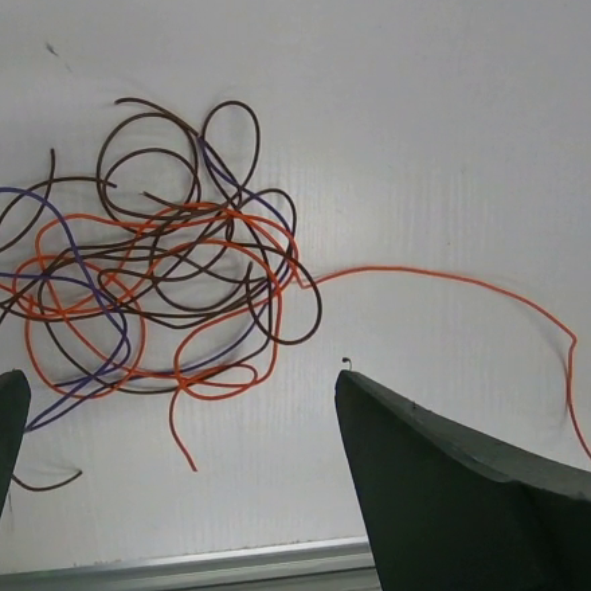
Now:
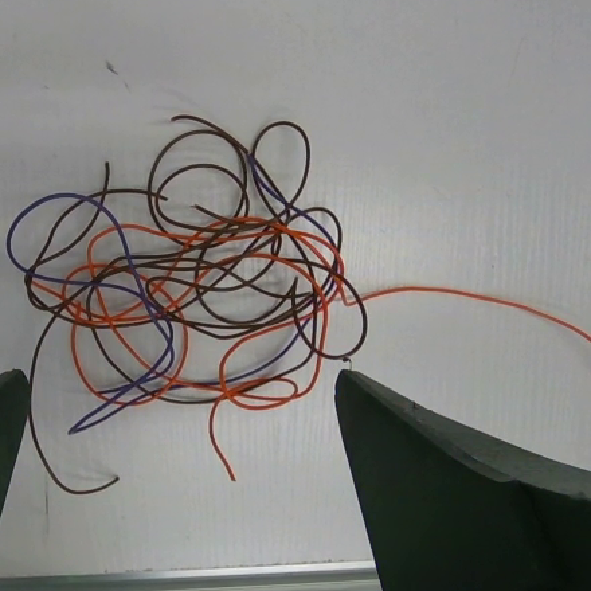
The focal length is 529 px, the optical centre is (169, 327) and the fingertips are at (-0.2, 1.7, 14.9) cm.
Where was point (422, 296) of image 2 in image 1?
[379, 275]
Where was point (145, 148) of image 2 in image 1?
[92, 133]
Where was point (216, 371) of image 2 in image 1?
[172, 361]
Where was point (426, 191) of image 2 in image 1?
[380, 169]
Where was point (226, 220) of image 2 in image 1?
[176, 207]
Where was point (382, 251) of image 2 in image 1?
[338, 232]
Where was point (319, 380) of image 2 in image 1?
[277, 365]
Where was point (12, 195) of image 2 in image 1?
out of view
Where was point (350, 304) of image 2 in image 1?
[305, 287]
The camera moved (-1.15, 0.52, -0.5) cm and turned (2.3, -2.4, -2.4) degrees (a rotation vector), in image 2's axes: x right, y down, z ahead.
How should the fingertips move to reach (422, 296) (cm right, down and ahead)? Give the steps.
In image 1: (379, 275)
Lens distortion: too large to triangulate
Depth ~ 27.8 cm
Right of the camera ~ 13.6 cm
Down from the camera ~ -1.7 cm
Offset = (right, down, depth) - fingertips = (13.6, -1.7, 27.8) - (-0.2, 1.7, 14.9) = (13.8, -3.4, 12.9) cm
Would the fingertips close on that exact spot? no
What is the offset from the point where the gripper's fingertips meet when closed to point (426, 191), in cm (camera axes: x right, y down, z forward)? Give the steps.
In image 1: (380, 169)
Lens distortion: too large to triangulate
Depth ~ 26.9 cm
Right of the camera ~ 13.5 cm
Down from the camera ~ -7.1 cm
Offset = (right, down, depth) - fingertips = (13.5, -7.1, 26.9) - (-0.2, 1.7, 14.9) = (13.7, -8.8, 12.0) cm
Would the fingertips close on that exact spot? no
